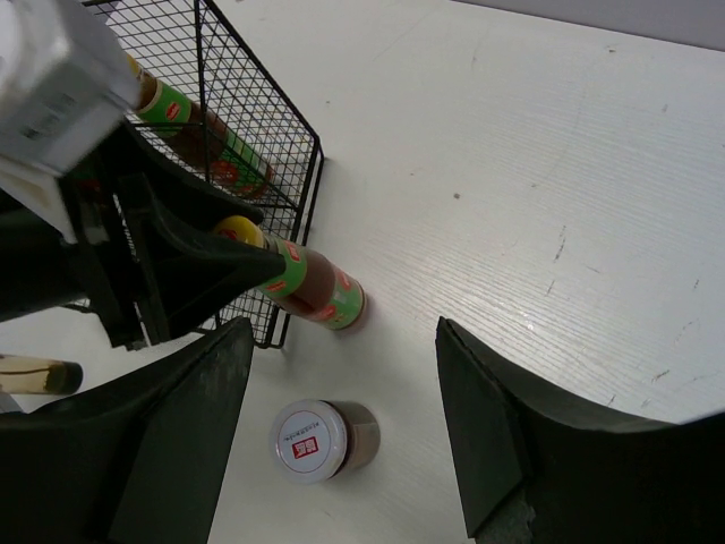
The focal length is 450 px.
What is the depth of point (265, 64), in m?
0.59
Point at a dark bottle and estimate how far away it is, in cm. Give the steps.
Location: (313, 289)
Endpoints: (269, 296), (306, 249)
Span in pixels = sqrt((306 - 269)^2 + (296 - 249)^2) = 60 px
Physical span: about 4.4 cm
Distance = focal length * physical span / span in pixels = 450 * 4.4 / 60 = 33.0 cm
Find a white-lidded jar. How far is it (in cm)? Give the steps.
Location: (321, 439)
Endpoints: (325, 401), (325, 479)
Span in pixels = 479 - 401 = 78 px
Physical span: about 5.5 cm
Distance = focal length * physical span / span in pixels = 450 * 5.5 / 78 = 31.7 cm
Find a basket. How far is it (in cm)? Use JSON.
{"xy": [182, 40], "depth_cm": 66.6}
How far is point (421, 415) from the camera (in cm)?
40.1
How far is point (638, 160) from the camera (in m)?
0.40
